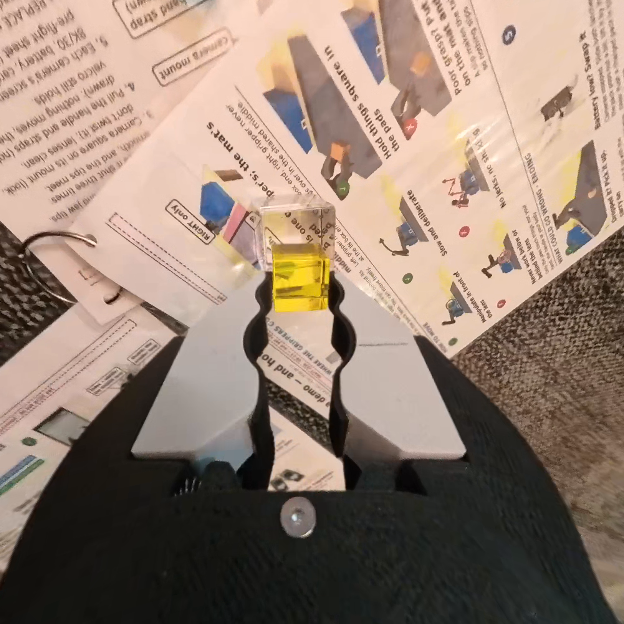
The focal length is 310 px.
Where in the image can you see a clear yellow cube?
(300, 278)

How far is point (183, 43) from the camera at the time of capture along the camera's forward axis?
13.6 centimetres

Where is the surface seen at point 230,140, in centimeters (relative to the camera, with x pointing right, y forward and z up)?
(-4.3, 16.0, 9.2)

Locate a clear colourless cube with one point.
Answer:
(293, 223)

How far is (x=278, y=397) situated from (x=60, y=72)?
236mm

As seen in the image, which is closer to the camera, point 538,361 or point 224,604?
point 224,604

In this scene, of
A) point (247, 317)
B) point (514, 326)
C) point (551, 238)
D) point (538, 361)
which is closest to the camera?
point (247, 317)

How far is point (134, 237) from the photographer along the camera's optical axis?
0.538ft

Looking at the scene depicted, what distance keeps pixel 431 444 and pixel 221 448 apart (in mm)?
44

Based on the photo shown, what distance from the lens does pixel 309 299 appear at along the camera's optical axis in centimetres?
13.8

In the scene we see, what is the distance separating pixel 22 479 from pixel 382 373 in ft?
0.992

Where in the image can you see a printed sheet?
(451, 113)

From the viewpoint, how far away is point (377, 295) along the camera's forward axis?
0.777 ft

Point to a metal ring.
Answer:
[48,265]

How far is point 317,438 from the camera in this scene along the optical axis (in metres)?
0.302

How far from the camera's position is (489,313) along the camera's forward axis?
27.8 cm

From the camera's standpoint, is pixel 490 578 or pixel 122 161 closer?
pixel 490 578

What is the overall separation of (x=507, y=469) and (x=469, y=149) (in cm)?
20.2

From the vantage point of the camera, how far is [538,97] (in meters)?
0.195

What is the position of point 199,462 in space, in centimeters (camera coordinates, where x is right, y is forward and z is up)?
(-2.3, 6.4, -3.1)

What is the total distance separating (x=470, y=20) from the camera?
0.163 metres
